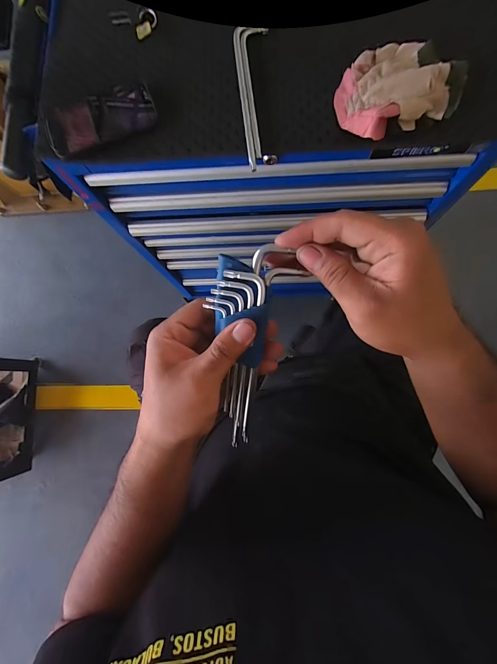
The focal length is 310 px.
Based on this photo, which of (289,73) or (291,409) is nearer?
(291,409)

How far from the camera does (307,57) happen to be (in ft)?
1.46

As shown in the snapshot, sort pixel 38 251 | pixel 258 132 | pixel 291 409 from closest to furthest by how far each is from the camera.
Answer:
pixel 291 409
pixel 258 132
pixel 38 251

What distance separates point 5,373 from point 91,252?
67.7cm

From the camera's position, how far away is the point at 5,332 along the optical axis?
1.58 metres

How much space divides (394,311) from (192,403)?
15.1cm

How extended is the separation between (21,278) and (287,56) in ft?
5.52

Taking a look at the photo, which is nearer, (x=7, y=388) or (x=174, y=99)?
(x=174, y=99)

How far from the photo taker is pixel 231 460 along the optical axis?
31.7cm

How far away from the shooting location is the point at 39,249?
5.178ft

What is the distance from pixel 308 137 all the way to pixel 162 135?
206 millimetres

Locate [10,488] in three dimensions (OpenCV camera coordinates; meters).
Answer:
(-1.047, 0.688, 1.359)

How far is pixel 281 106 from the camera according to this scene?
1.421ft

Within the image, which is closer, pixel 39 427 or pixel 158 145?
pixel 158 145

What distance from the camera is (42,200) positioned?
1534 millimetres

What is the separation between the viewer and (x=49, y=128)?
0.44 metres

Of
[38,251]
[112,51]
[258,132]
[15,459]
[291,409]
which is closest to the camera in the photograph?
[291,409]

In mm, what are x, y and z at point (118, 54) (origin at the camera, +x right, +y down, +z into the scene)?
(-196, -420, 467)

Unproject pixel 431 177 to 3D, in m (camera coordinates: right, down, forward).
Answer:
(0.316, -0.266, 0.533)

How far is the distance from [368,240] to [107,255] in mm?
1667

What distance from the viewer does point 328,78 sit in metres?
0.43

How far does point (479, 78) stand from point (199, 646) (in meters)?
0.65

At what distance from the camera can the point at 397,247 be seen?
0.19 meters
